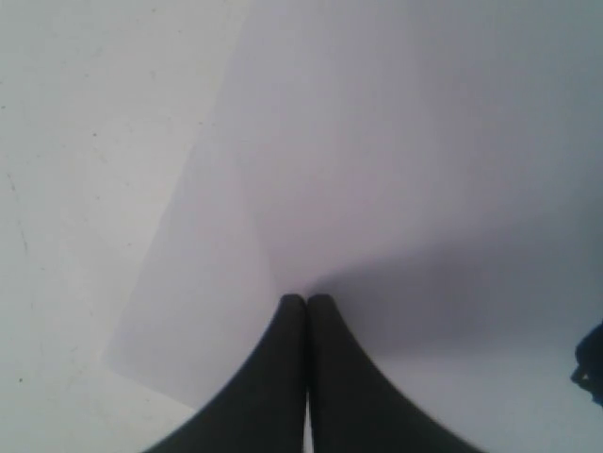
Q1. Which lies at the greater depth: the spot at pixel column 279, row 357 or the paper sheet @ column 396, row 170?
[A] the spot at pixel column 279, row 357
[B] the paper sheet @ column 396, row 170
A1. B

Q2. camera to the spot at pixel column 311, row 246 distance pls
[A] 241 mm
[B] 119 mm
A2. B

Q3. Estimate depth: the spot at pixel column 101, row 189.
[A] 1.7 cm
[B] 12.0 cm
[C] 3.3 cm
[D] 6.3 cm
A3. B

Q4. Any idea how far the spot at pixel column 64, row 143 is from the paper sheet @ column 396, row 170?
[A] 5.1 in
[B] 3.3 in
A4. B

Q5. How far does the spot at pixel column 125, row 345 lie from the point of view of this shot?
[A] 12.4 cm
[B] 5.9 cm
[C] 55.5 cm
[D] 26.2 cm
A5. A

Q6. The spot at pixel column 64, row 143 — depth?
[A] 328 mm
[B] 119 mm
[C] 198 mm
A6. B

